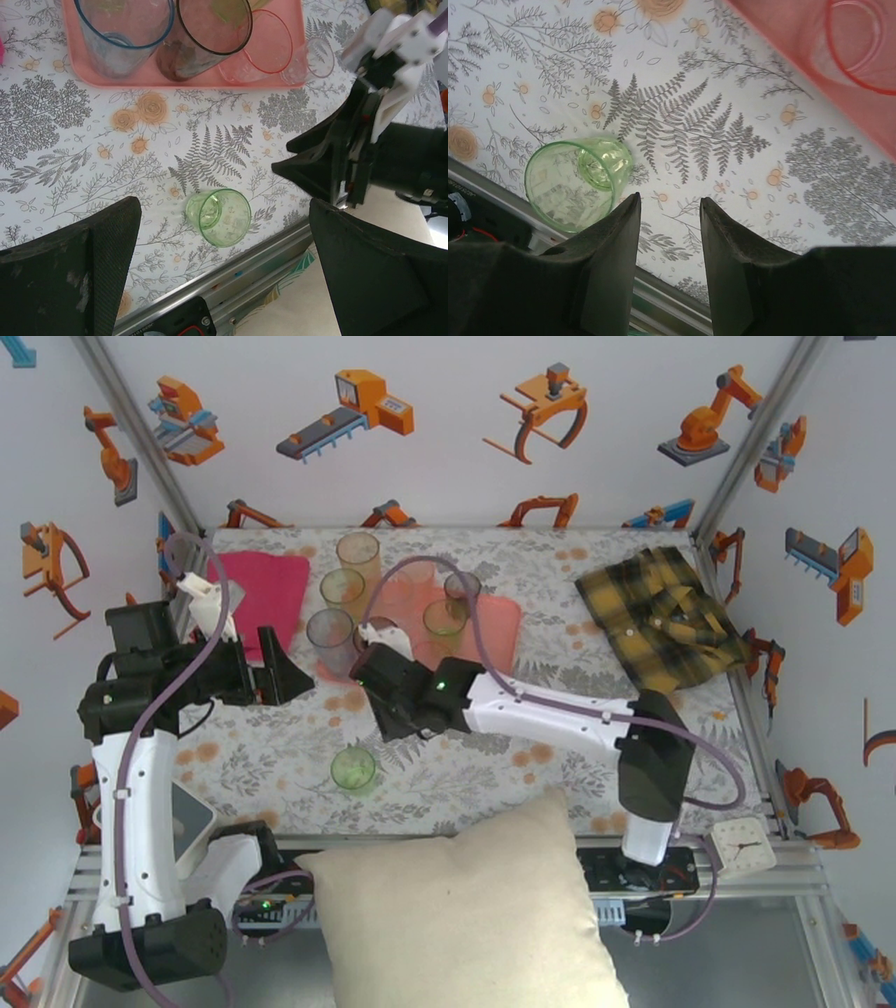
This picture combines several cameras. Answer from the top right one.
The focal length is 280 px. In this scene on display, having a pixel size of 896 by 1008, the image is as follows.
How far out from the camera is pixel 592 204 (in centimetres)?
27.1

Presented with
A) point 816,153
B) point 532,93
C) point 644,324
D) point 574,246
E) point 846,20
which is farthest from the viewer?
point 644,324

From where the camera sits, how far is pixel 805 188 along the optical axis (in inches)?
10.16

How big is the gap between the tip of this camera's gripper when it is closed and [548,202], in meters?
0.124

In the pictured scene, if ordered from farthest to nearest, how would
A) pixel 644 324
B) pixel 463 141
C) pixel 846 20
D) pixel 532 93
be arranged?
pixel 644 324
pixel 463 141
pixel 532 93
pixel 846 20

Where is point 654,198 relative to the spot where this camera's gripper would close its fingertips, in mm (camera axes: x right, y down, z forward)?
(-18, 13, 135)

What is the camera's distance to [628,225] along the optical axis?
0.106m

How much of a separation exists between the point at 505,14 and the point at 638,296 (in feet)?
1.068

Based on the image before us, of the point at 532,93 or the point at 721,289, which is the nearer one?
the point at 721,289

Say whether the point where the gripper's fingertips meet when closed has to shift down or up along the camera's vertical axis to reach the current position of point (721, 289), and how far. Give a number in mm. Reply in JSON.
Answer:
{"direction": "down", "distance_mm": 17}

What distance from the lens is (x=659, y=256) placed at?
302 mm

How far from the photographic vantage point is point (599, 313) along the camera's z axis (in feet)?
0.228

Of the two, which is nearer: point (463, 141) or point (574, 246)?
point (574, 246)

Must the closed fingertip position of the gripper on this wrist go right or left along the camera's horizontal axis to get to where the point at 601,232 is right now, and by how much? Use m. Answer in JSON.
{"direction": "left", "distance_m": 0.023}

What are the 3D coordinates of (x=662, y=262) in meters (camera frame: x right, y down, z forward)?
(-0.013, 0.105, 0.304)

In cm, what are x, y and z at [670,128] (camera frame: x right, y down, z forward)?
(-0.3, -3.7, 26.3)

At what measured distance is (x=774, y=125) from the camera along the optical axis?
248mm

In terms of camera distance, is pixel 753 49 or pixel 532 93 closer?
pixel 753 49

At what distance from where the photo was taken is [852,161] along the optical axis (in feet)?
0.805

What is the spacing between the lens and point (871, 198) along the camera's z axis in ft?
0.825

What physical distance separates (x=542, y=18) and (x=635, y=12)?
9.0cm

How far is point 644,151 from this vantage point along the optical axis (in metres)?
0.273

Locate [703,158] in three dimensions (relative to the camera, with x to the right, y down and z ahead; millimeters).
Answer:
(29, -8, 265)

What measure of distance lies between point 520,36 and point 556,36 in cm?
3.8

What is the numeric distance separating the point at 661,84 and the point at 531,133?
5.81 inches

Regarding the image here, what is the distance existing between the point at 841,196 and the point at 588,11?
28.8 cm

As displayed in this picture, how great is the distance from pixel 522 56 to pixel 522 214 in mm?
173
